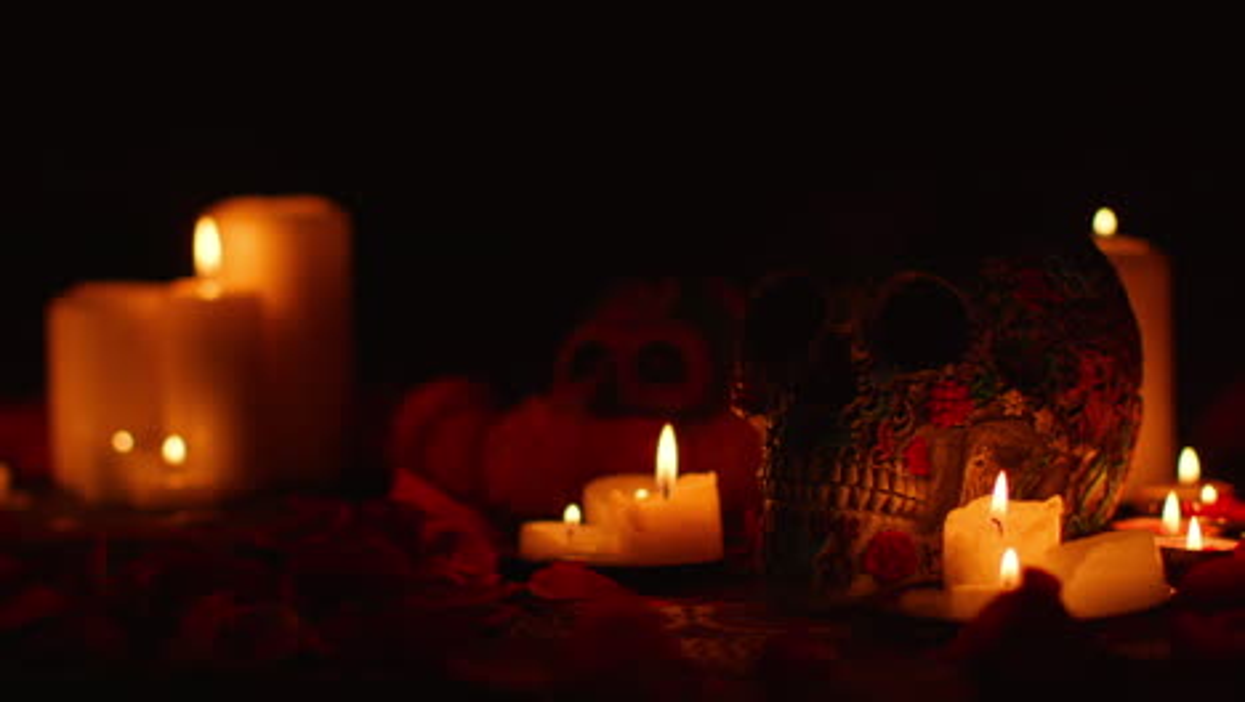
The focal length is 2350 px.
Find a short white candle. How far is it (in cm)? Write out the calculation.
Location: (996, 535)
Edge pixels: (943, 559), (1062, 503)
Size in pixels = √((1062 − 943)² + (559 − 503)²) = 132 px
Real size ≈ 5.4 cm
Depth = focal length × real size / size in pixels = 2350 × 5.4 / 132 = 96.1 cm
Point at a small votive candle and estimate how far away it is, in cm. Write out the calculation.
Location: (559, 538)
Edge pixels: (520, 543), (605, 535)
Size in pixels = √((605 − 520)² + (543 − 535)²) = 85 px
Real size ≈ 3.9 cm
Depth = focal length × real size / size in pixels = 2350 × 3.9 / 85 = 107.8 cm
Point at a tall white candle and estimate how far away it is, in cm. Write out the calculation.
Location: (1155, 352)
Edge pixels: (1113, 211), (1161, 482)
Size in pixels = √((1161 − 1113)² + (482 − 211)²) = 275 px
Real size ≈ 13.7 cm
Depth = focal length × real size / size in pixels = 2350 × 13.7 / 275 = 117.1 cm
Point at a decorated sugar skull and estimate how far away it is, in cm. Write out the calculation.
Location: (932, 394)
Edge pixels: (762, 479), (1129, 309)
Size in pixels = √((1129 − 762)² + (479 − 309)²) = 404 px
Real size ≈ 17.1 cm
Depth = focal length × real size / size in pixels = 2350 × 17.1 / 404 = 99.5 cm
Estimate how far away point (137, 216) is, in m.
1.673
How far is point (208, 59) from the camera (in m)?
1.565
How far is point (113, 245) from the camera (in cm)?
168.0
